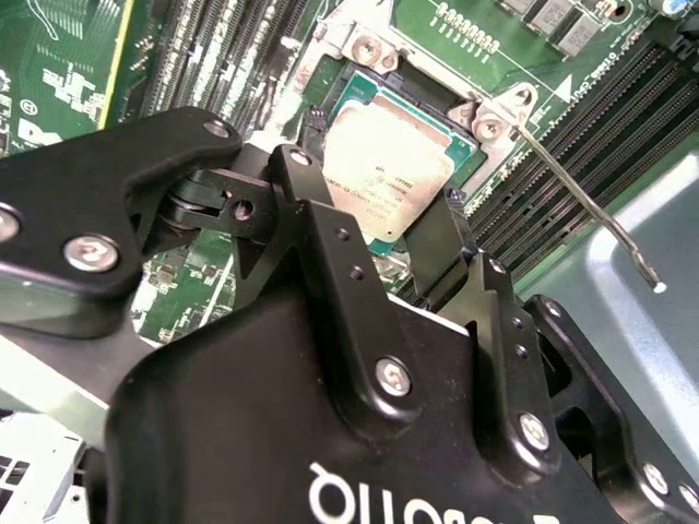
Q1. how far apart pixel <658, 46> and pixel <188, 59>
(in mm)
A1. About 139 millimeters, straight-line.

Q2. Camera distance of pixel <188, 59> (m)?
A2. 0.130 meters, roughly.

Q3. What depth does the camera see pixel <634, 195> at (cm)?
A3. It's roughly 16.1 centimeters from the lens.

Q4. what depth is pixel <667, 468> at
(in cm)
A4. I'd estimate 8.9 centimeters.

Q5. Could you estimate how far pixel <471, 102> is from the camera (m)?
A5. Somewhere near 0.136 meters.

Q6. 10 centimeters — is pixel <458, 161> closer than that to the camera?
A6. nope

